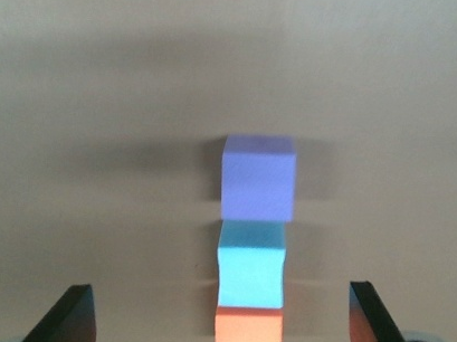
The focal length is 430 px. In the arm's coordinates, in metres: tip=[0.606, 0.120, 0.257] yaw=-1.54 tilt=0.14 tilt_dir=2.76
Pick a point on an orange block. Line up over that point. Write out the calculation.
Orange block: at (249, 334)
Spot straight below the gripper: (252, 128)
Gap right in the picture: about -0.002 m
Gap up in the picture: about -0.187 m
Picture right, in the arm's axes = (cos(yaw), sin(yaw)) = (cos(-1.54), sin(-1.54)) = (0.031, -1.000)
Picture up, in the arm's axes = (-sin(yaw), cos(yaw)) = (1.000, 0.031)
Move = gap right * picture right + gap up * picture up = -0.002 * (0.031, -1.000) + (-0.187) * (1.000, 0.031) = (-0.187, -0.004) m
Target = tip + move = (0.606, 0.120) + (-0.187, -0.004) = (0.419, 0.116) m
Distance to move = sqrt((-0.187)^2 + (-0.004)^2) = 0.187 m
Lined up already (within 0.02 m)? 0.187 >= 0.02, so no
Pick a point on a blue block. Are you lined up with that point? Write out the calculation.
Blue block: at (251, 247)
Spot straight below the gripper: (252, 128)
Gap right in the picture: about 0.001 m
Gap up in the picture: about -0.098 m
Picture right, in the arm's axes = (cos(yaw), sin(yaw)) = (cos(-1.54), sin(-1.54)) = (0.031, -1.000)
Picture up, in the arm's axes = (-sin(yaw), cos(yaw)) = (1.000, 0.031)
Move = gap right * picture right + gap up * picture up = 0.001 * (0.031, -1.000) + (-0.098) * (1.000, 0.031) = (-0.098, -0.004) m
Target = tip + move = (0.606, 0.120) + (-0.098, -0.004) = (0.508, 0.116) m
Distance to move = sqrt((-0.098)^2 + (-0.004)^2) = 0.098 m
Lined up (within 0.02 m)? 0.098 >= 0.02, so no
